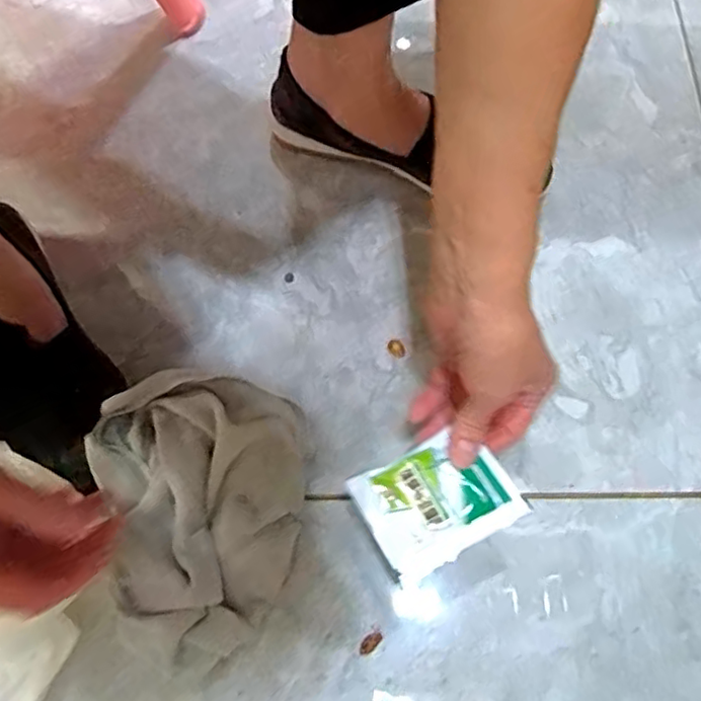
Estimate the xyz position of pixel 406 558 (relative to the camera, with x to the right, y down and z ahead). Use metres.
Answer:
(0.033, 0.123, 0.368)

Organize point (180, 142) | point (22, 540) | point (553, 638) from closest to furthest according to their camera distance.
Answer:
point (22, 540)
point (553, 638)
point (180, 142)

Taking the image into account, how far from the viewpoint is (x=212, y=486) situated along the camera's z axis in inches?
16.56

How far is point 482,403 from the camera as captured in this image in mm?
364

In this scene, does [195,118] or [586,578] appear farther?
[195,118]

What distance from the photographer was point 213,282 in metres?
0.52

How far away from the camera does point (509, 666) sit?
1.335 feet

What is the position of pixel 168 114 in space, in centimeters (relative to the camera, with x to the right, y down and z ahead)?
(-17.0, -22.0, 58.5)

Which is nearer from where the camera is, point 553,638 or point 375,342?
point 553,638

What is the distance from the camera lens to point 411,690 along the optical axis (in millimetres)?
407

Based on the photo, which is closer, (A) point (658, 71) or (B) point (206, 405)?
(B) point (206, 405)

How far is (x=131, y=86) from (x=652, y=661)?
25.48 inches

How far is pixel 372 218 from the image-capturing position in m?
0.54

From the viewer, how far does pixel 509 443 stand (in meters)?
0.40

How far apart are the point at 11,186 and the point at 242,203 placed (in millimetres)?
202

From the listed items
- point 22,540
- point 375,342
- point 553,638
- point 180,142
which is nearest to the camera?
point 22,540

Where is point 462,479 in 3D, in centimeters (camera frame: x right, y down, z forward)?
(6.8, 7.9, 38.2)

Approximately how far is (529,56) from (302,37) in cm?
23.7

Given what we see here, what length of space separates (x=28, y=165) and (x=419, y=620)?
1.641 feet

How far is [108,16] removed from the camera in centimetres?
63.2

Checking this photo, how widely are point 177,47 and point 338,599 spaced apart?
528 millimetres

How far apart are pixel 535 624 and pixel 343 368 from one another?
0.735ft

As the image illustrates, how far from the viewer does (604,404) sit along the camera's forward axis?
0.47m
